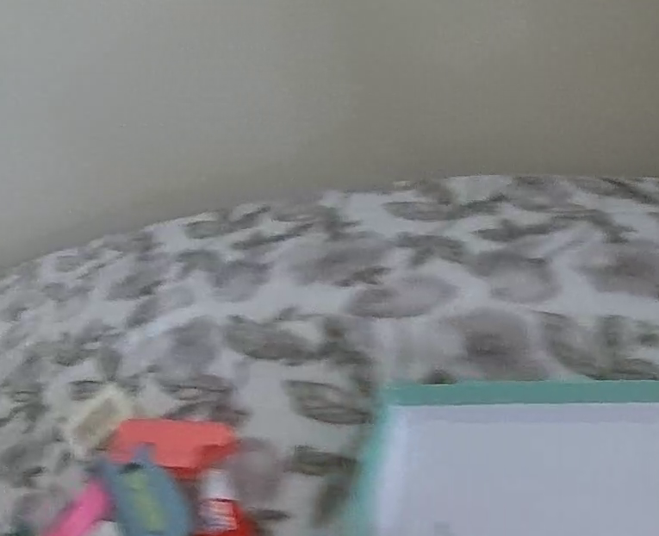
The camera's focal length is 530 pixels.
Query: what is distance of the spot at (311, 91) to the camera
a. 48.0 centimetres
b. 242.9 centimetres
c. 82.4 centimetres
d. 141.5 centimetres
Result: a
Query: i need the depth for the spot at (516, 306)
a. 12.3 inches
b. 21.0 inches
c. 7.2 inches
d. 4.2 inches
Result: a
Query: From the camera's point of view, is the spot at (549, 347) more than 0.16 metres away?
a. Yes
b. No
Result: a
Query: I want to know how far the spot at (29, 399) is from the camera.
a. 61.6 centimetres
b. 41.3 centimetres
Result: b
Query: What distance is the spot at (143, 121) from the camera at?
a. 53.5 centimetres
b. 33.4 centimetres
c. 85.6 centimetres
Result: a
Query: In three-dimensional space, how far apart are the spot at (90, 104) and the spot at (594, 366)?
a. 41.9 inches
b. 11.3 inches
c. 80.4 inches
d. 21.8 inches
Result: d
